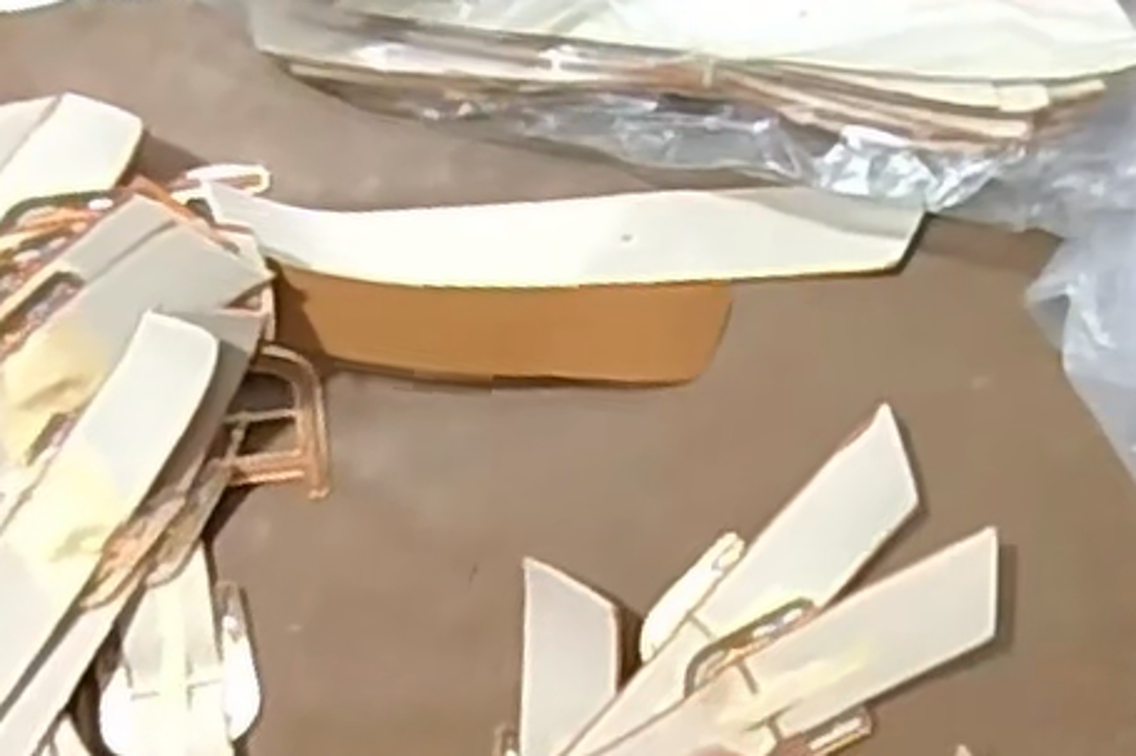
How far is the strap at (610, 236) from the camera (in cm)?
48.1
